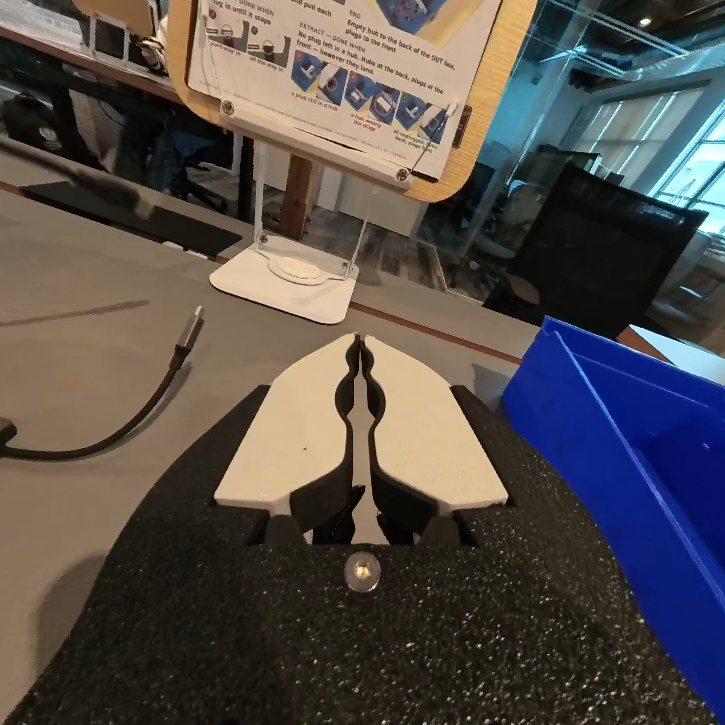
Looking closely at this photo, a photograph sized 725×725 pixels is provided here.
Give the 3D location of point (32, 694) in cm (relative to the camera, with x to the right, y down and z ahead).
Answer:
(-4.4, 4.4, 4.0)

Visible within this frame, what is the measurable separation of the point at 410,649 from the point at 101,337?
309mm

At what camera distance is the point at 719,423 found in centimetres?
31.1

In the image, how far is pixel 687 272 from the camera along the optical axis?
299.4 centimetres

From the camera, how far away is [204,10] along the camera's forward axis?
288 mm

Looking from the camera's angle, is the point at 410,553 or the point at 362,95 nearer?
the point at 410,553

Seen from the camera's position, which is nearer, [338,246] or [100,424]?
[100,424]

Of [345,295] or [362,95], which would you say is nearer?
[362,95]

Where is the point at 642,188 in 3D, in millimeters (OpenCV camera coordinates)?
(3951, -2462, 4298)

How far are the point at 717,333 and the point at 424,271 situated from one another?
2746 millimetres

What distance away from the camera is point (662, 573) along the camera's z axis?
135 mm

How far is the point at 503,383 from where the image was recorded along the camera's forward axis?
38.9 centimetres

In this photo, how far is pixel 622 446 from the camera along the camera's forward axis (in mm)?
175

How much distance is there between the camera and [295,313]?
1.174 feet

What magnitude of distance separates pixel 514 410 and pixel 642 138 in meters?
6.338

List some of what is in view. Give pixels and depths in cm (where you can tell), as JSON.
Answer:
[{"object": "metal plug", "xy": [192, 327], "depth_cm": 22.2}, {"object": "blue bin", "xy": [627, 431]}, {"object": "instruction sheet", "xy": [333, 70], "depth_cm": 31.2}]

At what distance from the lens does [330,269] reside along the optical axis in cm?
47.9

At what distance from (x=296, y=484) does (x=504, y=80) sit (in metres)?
0.444
